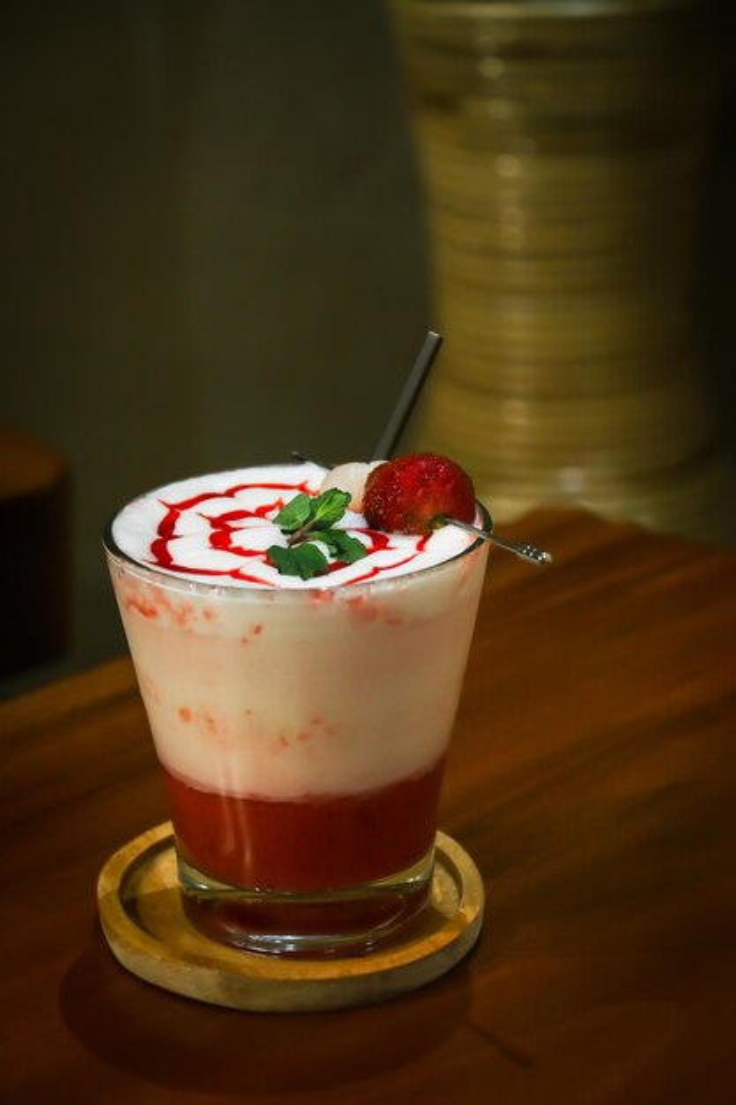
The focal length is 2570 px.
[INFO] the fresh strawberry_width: 2.6 cm
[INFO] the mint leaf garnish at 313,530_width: 2.1 cm
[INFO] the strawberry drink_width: 7.5 cm
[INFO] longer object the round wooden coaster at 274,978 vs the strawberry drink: the strawberry drink
